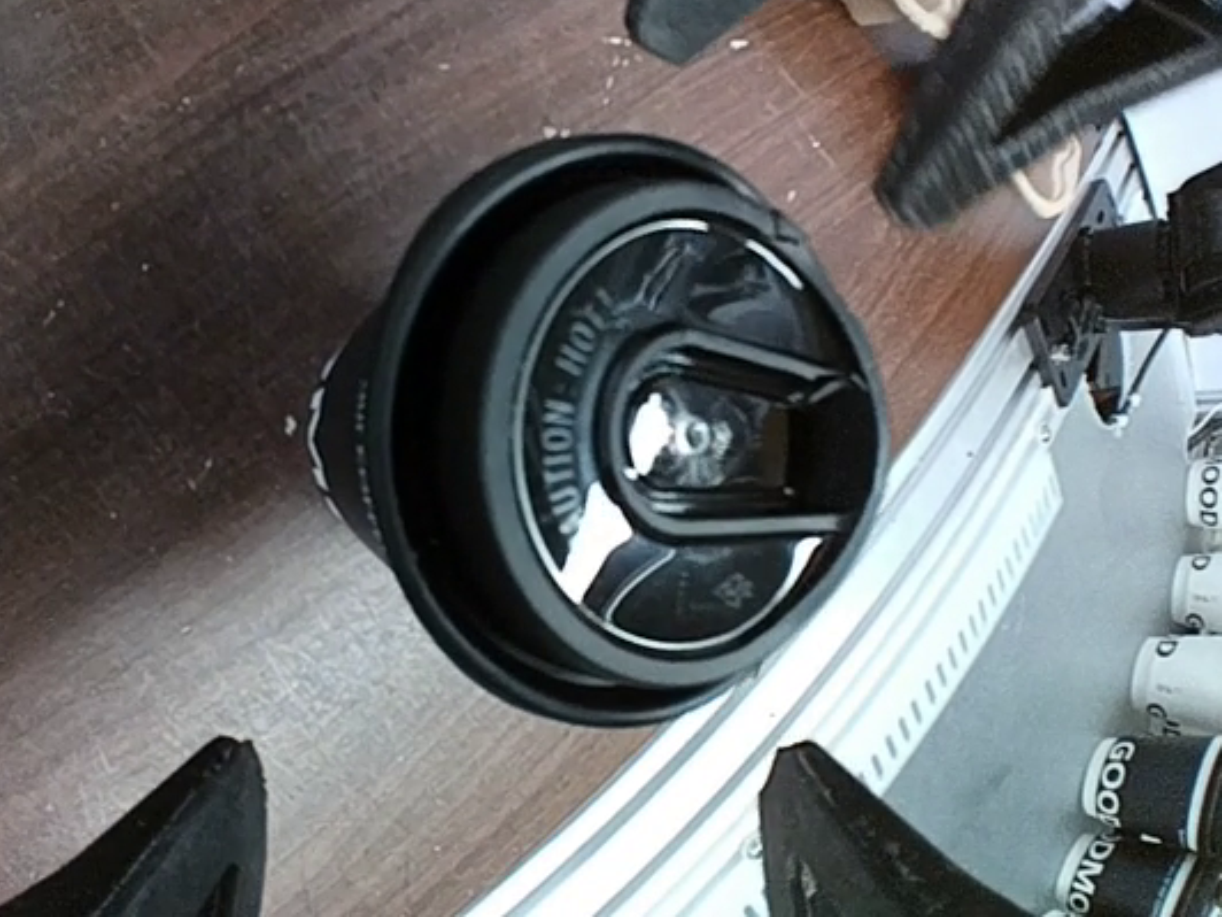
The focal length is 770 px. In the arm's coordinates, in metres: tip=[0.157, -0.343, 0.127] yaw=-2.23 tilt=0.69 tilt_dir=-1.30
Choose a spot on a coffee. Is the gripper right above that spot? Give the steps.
Coffee: at (625, 424)
Where the gripper would land: (324, 624)
Error right in the image ≈ 0.011 m
Error up in the image ≈ 0.049 m
Image right, in the arm's axes = (cos(yaw), sin(yaw)) = (cos(-2.23), sin(-2.23)) = (-0.612, -0.790)
Image up, in the arm's axes = (-sin(yaw), cos(yaw)) = (0.790, -0.612)
Move = error right × image right + error up × image up = 0.011 × (-0.612, -0.790) + 0.049 × (0.790, -0.612) = (0.032, -0.039) m
Goal = tip + move = (0.157, -0.343) + (0.032, -0.039) = (0.189, -0.382) m
Length of the move = √(0.032² + (-0.039)²) = 0.050 m
Lined up (within 0.02 m)? 0.050 ≥ 0.02, so no
